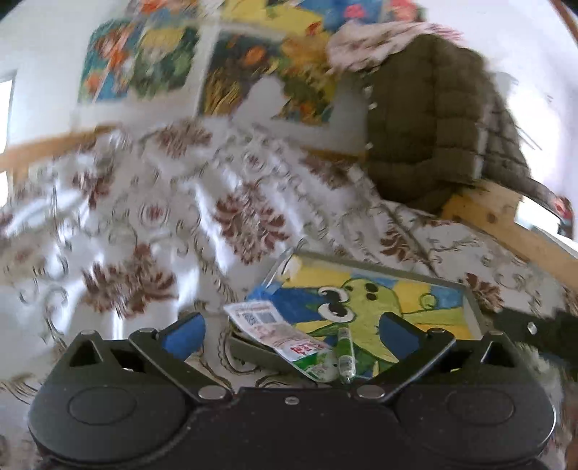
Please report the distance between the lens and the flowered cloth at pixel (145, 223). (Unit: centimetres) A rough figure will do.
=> 45 centimetres
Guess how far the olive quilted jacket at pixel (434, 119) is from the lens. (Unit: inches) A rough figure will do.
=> 26 inches
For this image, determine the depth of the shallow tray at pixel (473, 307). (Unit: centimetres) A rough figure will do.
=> 39 centimetres
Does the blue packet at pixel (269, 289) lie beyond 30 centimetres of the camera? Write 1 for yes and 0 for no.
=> 1
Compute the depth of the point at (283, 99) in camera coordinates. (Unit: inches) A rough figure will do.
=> 38 inches
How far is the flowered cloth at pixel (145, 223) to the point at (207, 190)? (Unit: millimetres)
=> 155 millimetres
